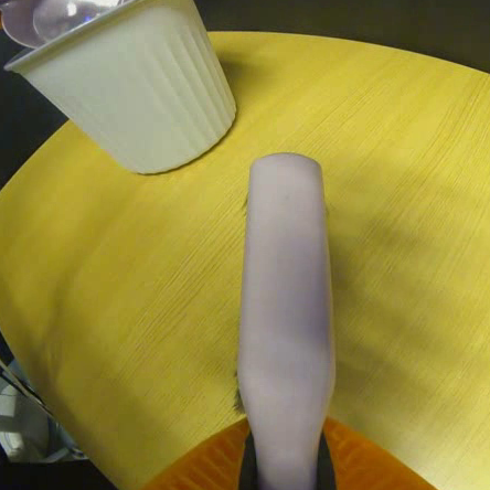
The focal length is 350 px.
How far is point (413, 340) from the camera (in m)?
0.26
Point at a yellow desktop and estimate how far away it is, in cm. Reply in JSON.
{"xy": [454, 281], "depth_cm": 26.7}
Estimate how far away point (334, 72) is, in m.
0.40
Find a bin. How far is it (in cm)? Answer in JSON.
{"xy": [139, 89], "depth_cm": 25.3}
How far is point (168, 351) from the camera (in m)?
0.30
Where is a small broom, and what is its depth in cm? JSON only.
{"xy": [286, 293], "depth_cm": 12.5}
